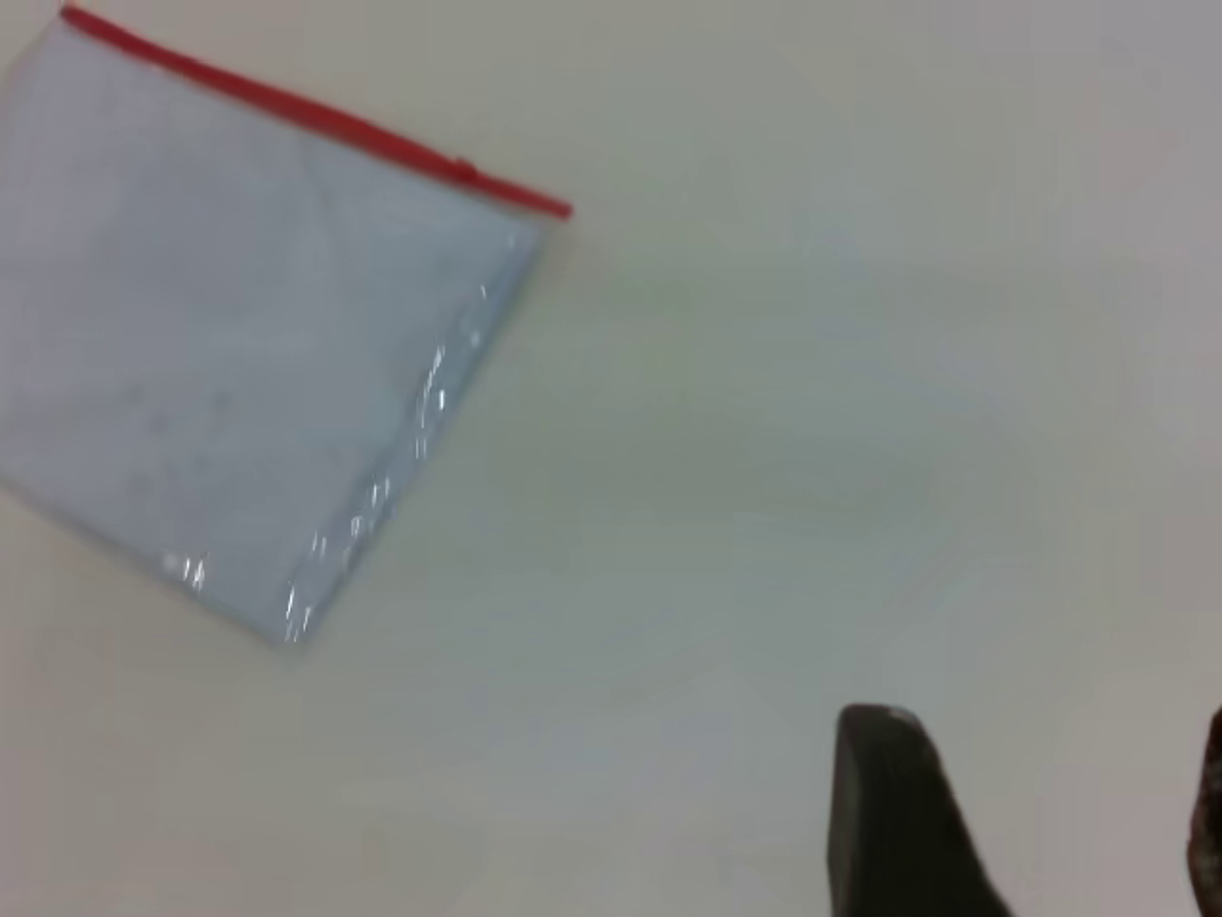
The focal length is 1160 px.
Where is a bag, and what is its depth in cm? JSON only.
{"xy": [251, 362], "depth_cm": 53.8}
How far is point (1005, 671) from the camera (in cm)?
46.1
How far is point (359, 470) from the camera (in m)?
0.51
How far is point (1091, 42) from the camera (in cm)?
57.0
